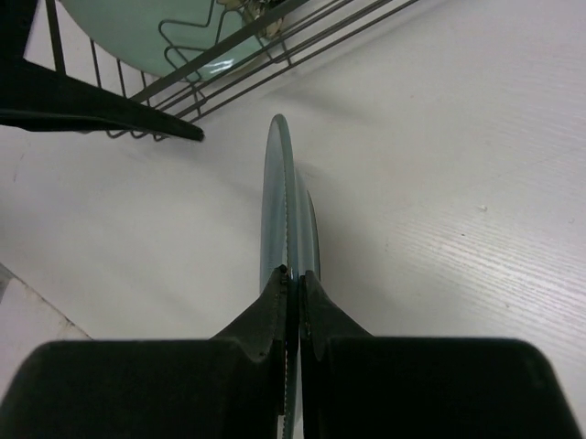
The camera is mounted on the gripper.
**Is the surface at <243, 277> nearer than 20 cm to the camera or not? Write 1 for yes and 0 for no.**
0

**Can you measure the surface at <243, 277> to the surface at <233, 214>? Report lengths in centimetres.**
6.4

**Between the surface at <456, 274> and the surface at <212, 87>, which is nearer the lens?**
surface at <456, 274>

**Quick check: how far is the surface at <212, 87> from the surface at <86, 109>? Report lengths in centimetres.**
29.7

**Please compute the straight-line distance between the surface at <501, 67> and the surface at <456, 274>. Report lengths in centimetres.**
17.2

